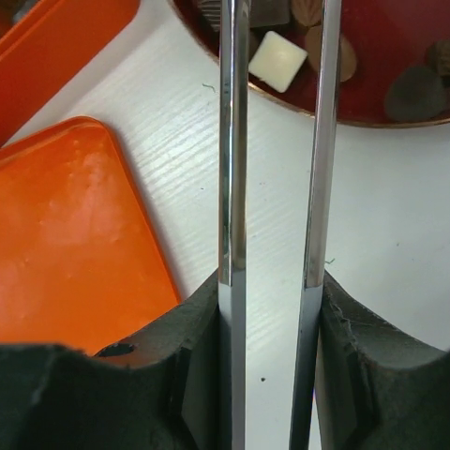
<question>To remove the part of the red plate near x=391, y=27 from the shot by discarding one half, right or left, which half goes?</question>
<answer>right</answer>
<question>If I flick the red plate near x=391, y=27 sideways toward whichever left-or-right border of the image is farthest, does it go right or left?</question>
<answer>left</answer>
